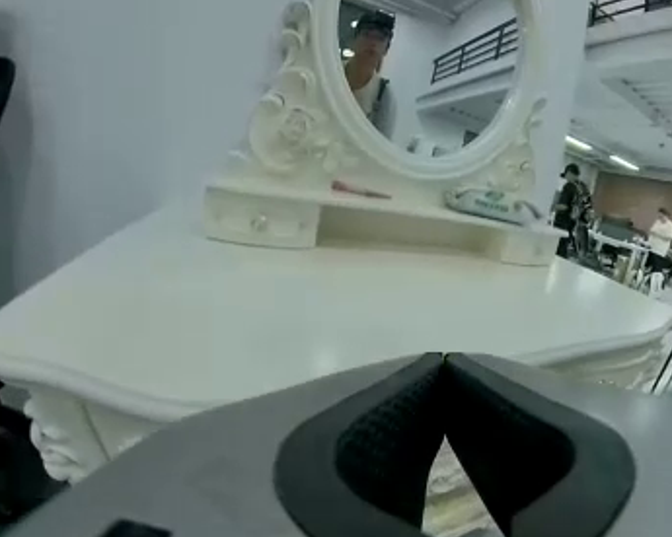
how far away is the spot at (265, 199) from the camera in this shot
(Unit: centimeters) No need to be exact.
44
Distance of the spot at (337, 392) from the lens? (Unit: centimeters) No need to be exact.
9
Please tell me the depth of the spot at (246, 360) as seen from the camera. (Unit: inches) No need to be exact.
10
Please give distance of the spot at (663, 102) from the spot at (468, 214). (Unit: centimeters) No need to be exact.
438
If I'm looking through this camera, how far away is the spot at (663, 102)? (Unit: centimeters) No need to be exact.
177
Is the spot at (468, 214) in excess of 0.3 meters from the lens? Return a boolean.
true
